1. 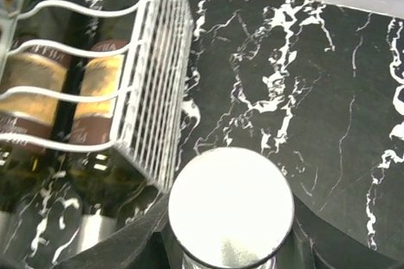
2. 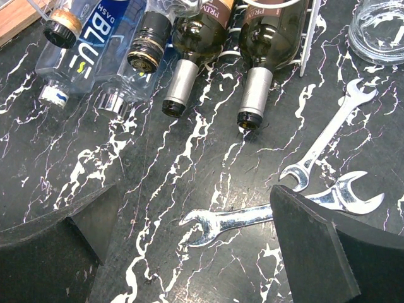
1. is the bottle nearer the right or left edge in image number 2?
Right
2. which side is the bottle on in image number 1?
Left
